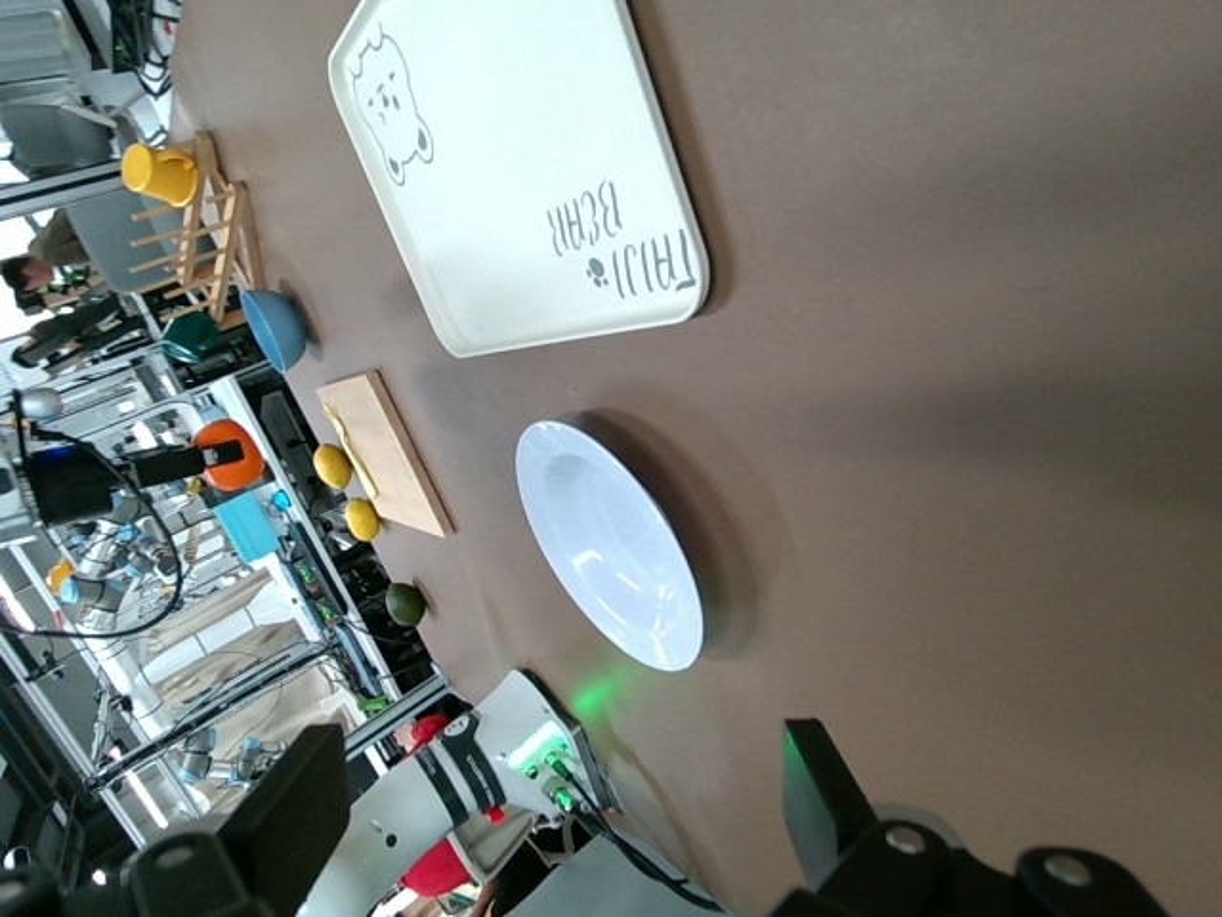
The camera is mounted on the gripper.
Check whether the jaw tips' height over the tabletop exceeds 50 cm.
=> nope
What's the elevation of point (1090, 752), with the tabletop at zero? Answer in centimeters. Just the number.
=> 0.0
